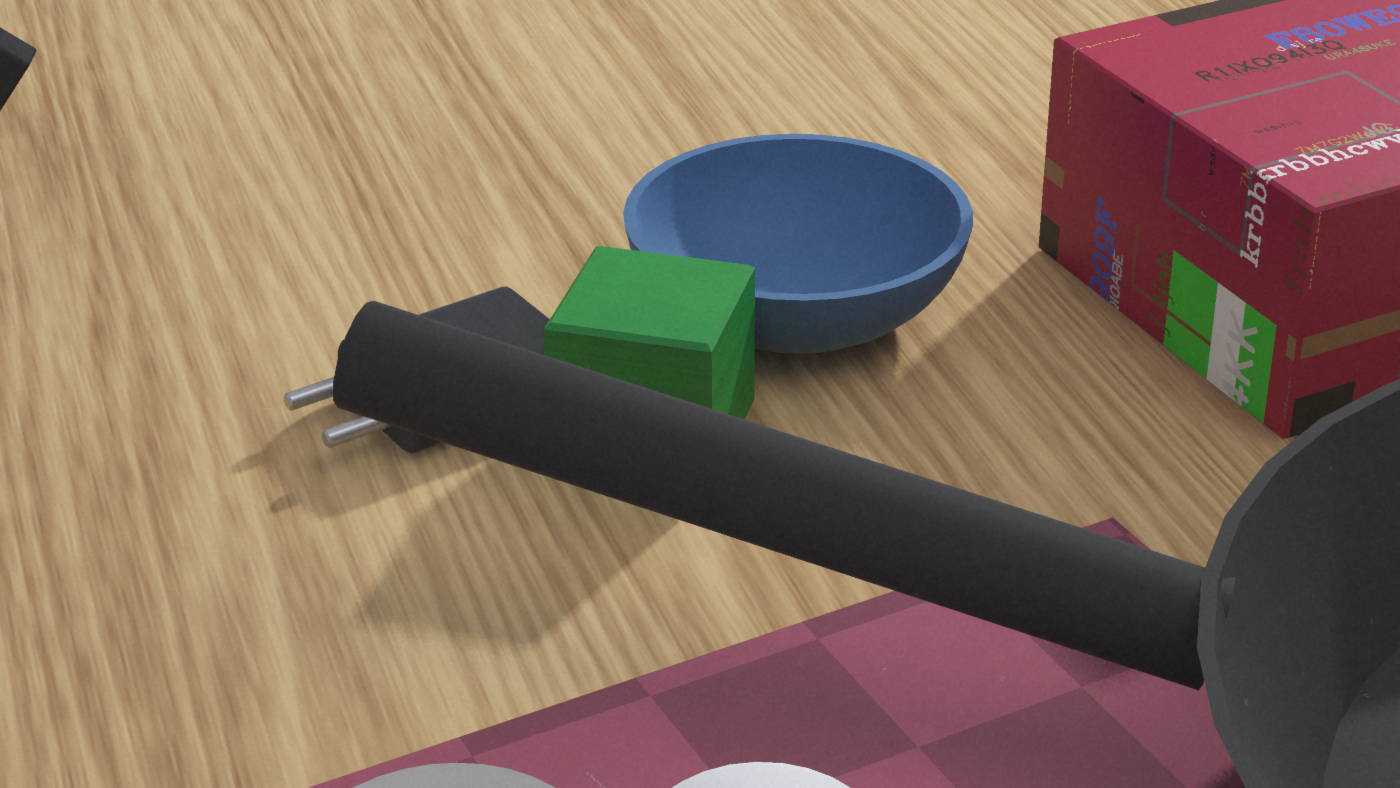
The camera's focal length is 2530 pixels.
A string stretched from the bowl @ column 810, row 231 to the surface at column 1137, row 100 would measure 3.8in.
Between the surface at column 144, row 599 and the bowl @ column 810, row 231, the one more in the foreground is the surface at column 144, row 599.
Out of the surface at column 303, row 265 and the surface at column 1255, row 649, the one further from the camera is the surface at column 303, row 265.
